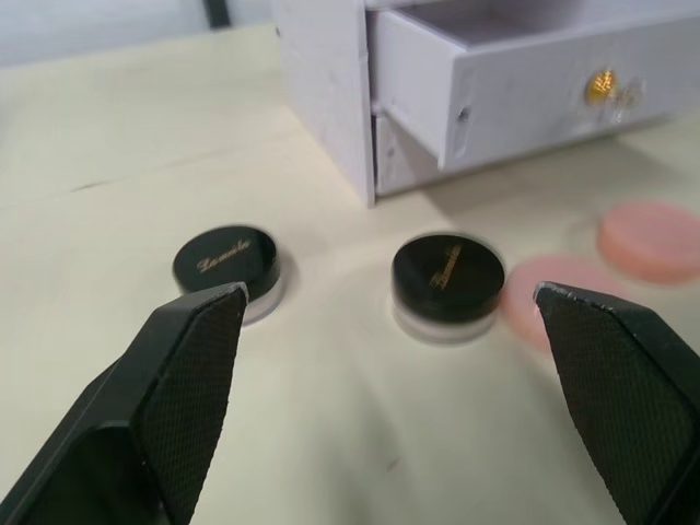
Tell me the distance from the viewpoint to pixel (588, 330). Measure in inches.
Approximately 3.2 inches.
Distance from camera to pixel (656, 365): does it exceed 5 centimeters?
Yes.
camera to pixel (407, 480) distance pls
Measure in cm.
Approximately 15.3 centimeters.
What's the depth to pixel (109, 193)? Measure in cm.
Approximately 31.7 centimeters.
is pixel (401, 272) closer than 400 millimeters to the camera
Yes.
